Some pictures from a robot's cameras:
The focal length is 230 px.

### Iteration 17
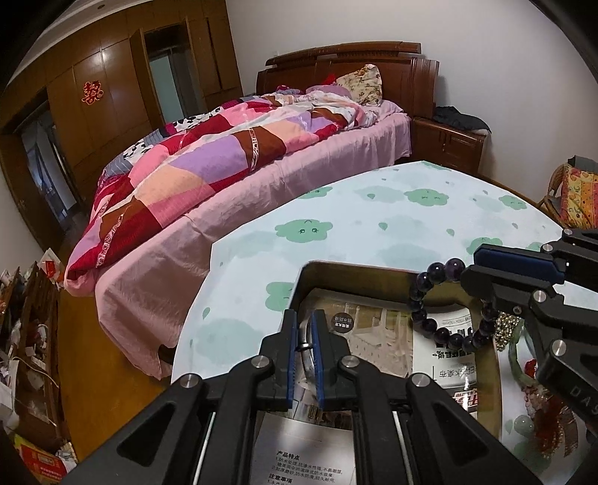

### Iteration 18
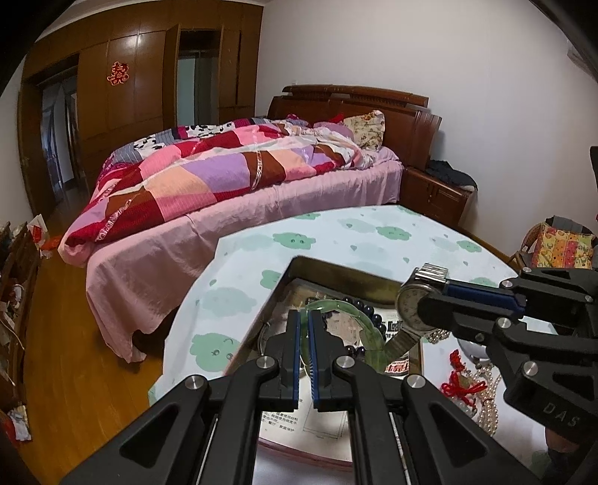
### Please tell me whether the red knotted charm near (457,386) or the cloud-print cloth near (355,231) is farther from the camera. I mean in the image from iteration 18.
cloud-print cloth

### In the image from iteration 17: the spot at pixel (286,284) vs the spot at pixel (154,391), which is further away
spot at pixel (154,391)

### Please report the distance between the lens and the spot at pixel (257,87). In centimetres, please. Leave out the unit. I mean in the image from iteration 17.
219.0

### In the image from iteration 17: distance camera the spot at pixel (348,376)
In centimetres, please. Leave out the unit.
7.3

